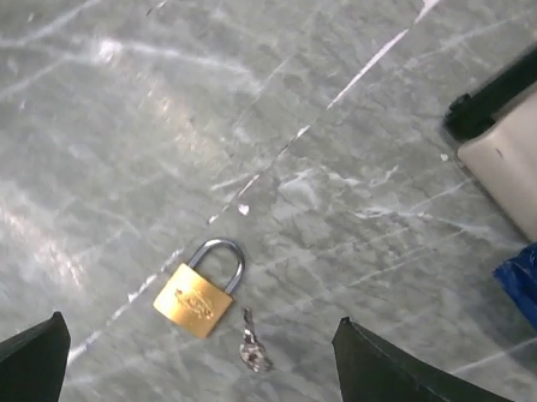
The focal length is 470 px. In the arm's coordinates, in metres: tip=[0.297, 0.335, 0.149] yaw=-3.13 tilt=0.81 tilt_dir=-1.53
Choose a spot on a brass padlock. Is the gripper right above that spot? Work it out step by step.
Brass padlock: pixel (189, 300)
Going straight down, the gripper lands at: (215, 291)
Gap right in the picture ≈ -0.015 m
Gap up in the picture ≈ -0.005 m
Picture right, in the arm's axes = (cos(yaw), sin(yaw)) = (cos(-3.13), sin(-3.13)) = (-1.000, -0.012)
Picture up, in the arm's axes = (-sin(yaw), cos(yaw)) = (0.012, -1.000)
Move = gap right * picture right + gap up * picture up = -0.015 * (-1.000, -0.012) + (-0.005) * (0.012, -1.000) = (0.015, 0.005) m
Target = tip + move = (0.297, 0.335) + (0.015, 0.005) = (0.312, 0.340) m
Length of the move = sqrt(0.015^2 + 0.005^2) = 0.016 m
Lined up (within 0.02 m)? 0.016 < 0.02, so yes
